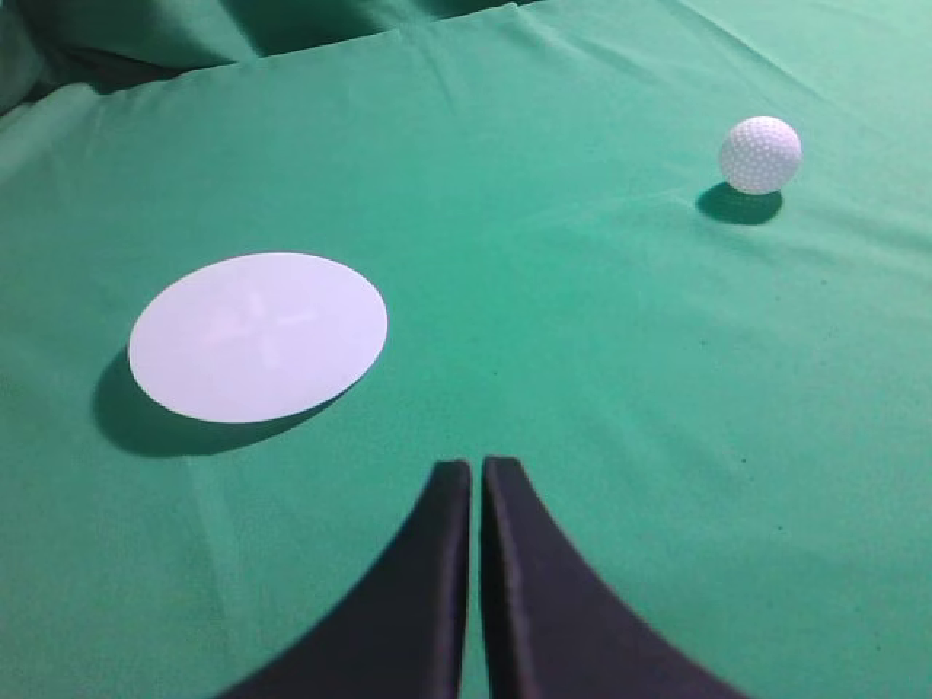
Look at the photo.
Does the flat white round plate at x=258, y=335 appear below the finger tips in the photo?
no

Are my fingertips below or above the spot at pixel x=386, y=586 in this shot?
above

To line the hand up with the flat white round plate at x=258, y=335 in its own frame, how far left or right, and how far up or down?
103 millimetres left / 55 millimetres down

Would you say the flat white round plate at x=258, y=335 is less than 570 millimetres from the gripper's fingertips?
yes

